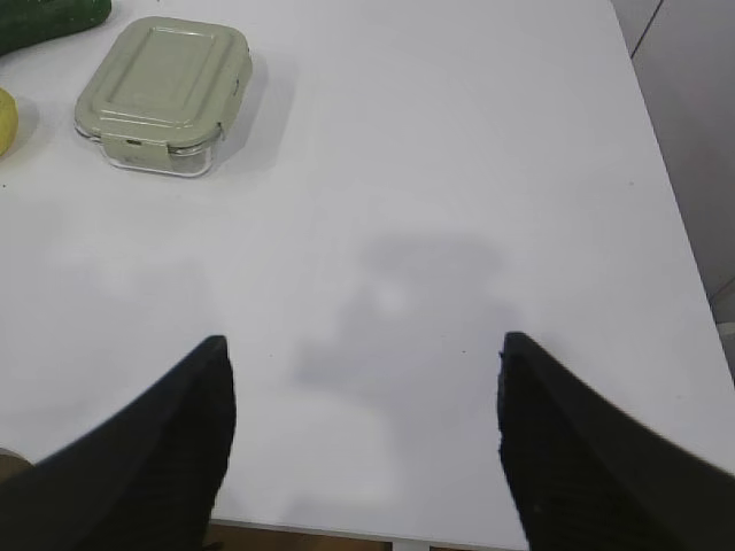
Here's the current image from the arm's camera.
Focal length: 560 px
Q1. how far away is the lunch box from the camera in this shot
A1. About 40.9 cm.

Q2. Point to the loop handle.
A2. No loop handle visible.

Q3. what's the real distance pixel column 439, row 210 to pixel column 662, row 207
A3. About 18.8 cm.

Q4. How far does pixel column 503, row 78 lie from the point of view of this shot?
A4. About 54.5 cm.

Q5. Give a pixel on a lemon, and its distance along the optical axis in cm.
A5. column 6, row 119, 41.7 cm

